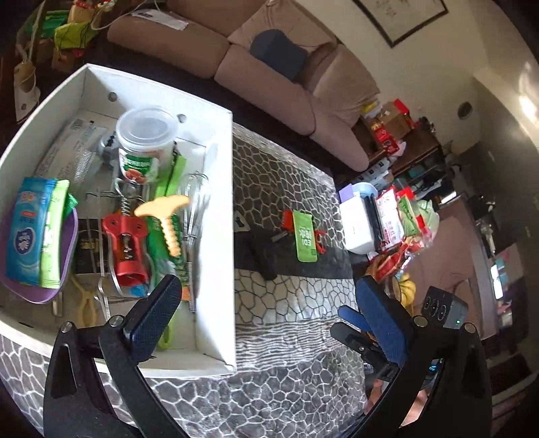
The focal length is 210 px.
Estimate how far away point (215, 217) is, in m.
0.264
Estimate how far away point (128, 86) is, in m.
0.240
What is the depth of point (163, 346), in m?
0.197
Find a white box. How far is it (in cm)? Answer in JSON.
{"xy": [202, 348], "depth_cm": 21.5}
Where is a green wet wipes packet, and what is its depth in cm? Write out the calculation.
Position in the image: (306, 248)
Endpoints: (301, 212), (307, 262)
Span in pixels = sqrt((307 - 301)^2 + (262 - 212)^2) = 50 px
Actual span ≈ 12.2 cm
Distance = focal length * actual span / span in pixels = 210 * 12.2 / 50 = 51.2 cm
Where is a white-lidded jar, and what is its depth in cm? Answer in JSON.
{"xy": [147, 132], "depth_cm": 21.1}
